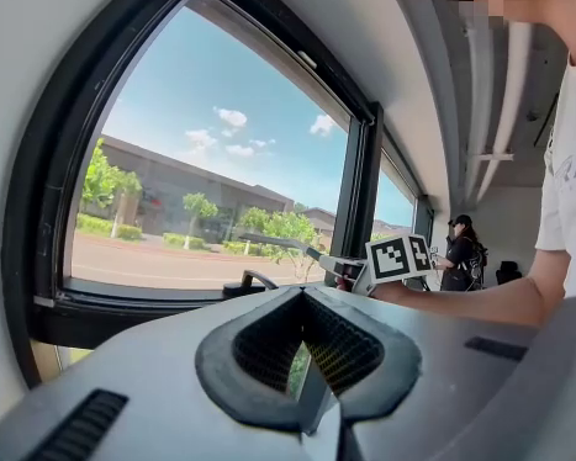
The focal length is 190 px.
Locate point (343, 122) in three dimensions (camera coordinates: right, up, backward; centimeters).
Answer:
(24.4, 47.1, -70.9)

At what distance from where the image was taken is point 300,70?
1.666 feet

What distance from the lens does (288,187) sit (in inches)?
22.46

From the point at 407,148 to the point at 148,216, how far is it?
4.673 ft

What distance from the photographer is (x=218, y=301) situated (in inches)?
16.44

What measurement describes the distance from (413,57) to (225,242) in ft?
2.891

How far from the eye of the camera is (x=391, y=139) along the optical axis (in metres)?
0.985

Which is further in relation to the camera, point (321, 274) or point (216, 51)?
point (321, 274)

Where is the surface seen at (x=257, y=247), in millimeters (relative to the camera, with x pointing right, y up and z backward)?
(-87, -48, -533)

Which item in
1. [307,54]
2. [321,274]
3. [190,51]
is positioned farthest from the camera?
[321,274]

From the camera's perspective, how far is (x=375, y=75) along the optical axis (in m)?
0.551

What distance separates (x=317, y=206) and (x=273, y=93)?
415mm

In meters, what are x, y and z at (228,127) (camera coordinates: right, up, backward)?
(-0.151, 0.250, -0.407)

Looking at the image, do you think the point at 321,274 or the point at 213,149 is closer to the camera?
the point at 213,149

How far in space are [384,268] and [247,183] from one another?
0.379 meters

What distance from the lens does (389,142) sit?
986mm

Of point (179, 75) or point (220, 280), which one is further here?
point (220, 280)

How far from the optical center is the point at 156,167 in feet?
1.069

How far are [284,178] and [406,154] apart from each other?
44.45 inches

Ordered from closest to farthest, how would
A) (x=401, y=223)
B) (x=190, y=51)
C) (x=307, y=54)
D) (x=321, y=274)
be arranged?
(x=190, y=51) → (x=307, y=54) → (x=321, y=274) → (x=401, y=223)

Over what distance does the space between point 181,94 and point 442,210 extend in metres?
3.397

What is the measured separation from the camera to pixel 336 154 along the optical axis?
70.4cm

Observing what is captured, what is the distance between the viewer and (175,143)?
0.340 m
